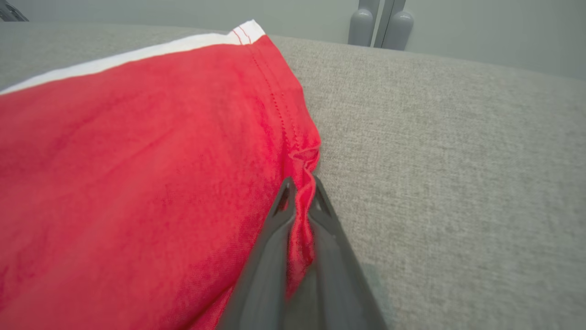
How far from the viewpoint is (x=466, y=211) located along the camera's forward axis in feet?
0.303

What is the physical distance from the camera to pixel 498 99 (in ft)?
0.422

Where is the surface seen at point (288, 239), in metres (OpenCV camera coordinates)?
(-0.002, 0.024, 0.073)

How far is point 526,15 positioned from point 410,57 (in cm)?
37.5

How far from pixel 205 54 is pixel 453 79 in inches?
6.09

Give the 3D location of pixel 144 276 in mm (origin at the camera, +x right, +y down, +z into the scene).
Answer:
(-50, 37, 75)

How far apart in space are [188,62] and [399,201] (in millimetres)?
138

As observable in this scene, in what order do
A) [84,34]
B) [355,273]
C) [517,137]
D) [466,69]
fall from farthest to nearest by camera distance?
[84,34] > [466,69] > [517,137] > [355,273]

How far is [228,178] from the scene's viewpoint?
9.5cm

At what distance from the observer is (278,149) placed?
105 mm

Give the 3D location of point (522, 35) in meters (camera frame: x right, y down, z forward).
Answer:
(0.384, -0.217, 0.359)

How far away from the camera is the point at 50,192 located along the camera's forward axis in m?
0.095

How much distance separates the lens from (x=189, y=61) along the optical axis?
13.4 centimetres

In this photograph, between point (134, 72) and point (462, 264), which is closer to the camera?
point (462, 264)

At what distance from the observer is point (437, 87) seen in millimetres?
136

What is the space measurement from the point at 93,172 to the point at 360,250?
0.121 m

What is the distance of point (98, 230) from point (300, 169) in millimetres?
81

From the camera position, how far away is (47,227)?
0.283ft

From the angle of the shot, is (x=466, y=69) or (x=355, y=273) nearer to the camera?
(x=355, y=273)

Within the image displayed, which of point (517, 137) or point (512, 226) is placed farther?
point (517, 137)

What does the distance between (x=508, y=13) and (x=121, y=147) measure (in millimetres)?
538

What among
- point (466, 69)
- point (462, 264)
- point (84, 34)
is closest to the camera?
point (462, 264)

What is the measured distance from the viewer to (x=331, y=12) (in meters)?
0.414
